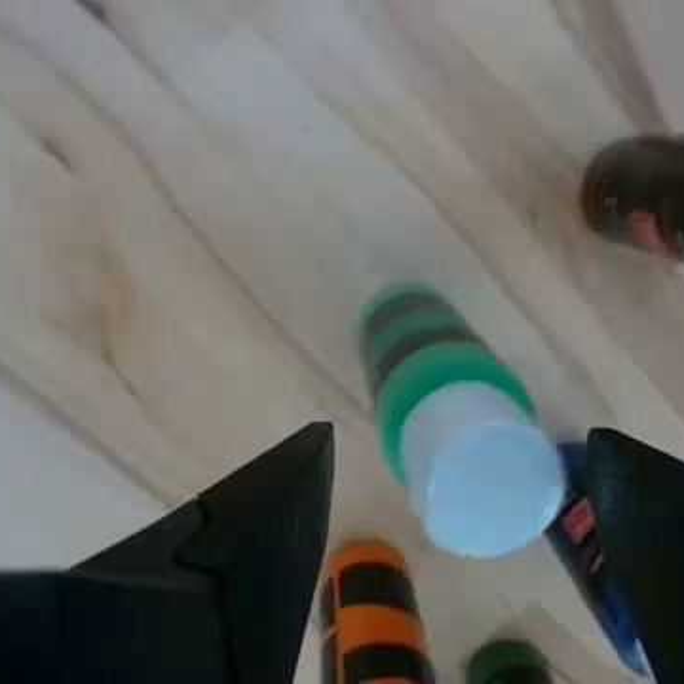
- Flicking between left and right images of a stereo camera here, which would appear to jump less: the orange bottle at x=380, y=612 or the green paint bottle at x=443, y=422?
- The orange bottle
- If pixel rows were numbered from the bottom of the photo upward, which of the green paint bottle at x=443, y=422 or the orange bottle at x=380, y=612 would sit on a higher-numbered row?
- The green paint bottle
